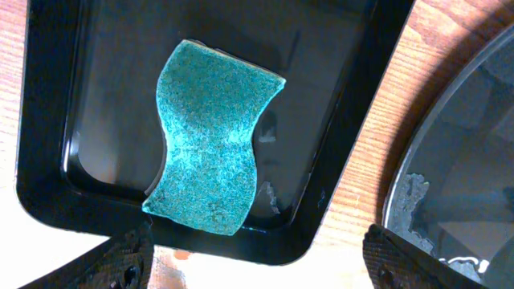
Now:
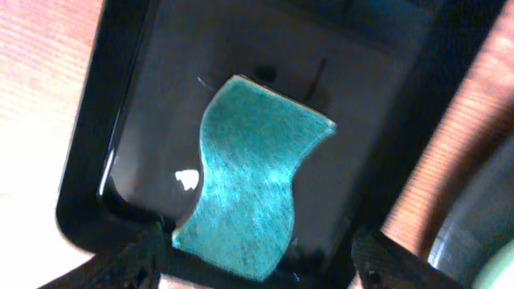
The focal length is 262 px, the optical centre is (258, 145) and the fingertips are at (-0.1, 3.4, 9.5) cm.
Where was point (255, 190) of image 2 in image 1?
[216, 150]
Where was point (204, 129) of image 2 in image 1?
[159, 95]
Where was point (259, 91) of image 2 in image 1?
[209, 52]
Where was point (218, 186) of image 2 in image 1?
[180, 150]
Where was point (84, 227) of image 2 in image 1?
[48, 202]
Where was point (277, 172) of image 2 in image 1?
[235, 132]
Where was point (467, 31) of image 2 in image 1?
out of view
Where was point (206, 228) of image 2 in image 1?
[173, 191]
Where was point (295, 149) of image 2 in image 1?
[249, 108]
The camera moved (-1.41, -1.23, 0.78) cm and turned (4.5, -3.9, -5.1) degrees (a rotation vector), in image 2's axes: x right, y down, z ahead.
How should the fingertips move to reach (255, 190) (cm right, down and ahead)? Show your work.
Match in image 1: (216, 150)
Lens distortion: small
Without the rotation = (216, 150) rotated by (-4.5, 3.9, 5.1) degrees = (233, 168)
Disparity in x = 233 − 255 = -22 px
Pixels from centre = 233 − 258 = -25 px
Depth = (focal length × move right − pixels from centre × move ahead) ÷ disparity = (262 × (-1.41) − (-25) × 0.78) ÷ (-22) = (-369.42 − (-19.5)) ÷ (-22) = -349.92 ÷ (-22) = 15.9 cm
Right of the camera = (x − centre x) × depth ÷ focal length = (255 − 258) × 15.9 ÷ 262 = -0.2 cm
Down from the camera = (y − centre y) × depth ÷ focal length = (190 − 145) × 15.9 ÷ 262 = 2.7 cm
From the fingertips = (right, down, depth) − fingertips = (-0.2, 2.7, 15.9) − (-0.1, 3.4, 9.5) = (-0.1, -0.7, 6.4) cm
If I closed now, would that point be between the fingertips? no
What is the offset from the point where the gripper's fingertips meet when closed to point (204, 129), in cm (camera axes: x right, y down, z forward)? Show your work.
Match in image 1: (159, 95)
Lens distortion: small
Without the rotation = (159, 95) rotated by (-4.5, 3.9, 5.1) degrees = (184, 109)
Disparity in x = 184 − 204 = -20 px
Pixels from centre = 184 − 258 = -74 px
Depth = (focal length × move right − pixels from centre × move ahead) ÷ disparity = (262 × (-1.41) − (-74) × 0.78) ÷ (-20) = (-369.42 − (-57.72)) ÷ (-20) = -311.7 ÷ (-20) = 15.6 cm
Right of the camera = (x − centre x) × depth ÷ focal length = (204 − 258) × 15.6 ÷ 262 = -3.2 cm
Down from the camera = (y − centre y) × depth ÷ focal length = (129 − 145) × 15.6 ÷ 262 = -1.0 cm
From the fingertips = (right, down, depth) − fingertips = (-3.2, -1.0, 15.6) − (-0.1, 3.4, 9.5) = (-3.1, -4.4, 6.1) cm
If I closed now, would that point be between the fingertips? no
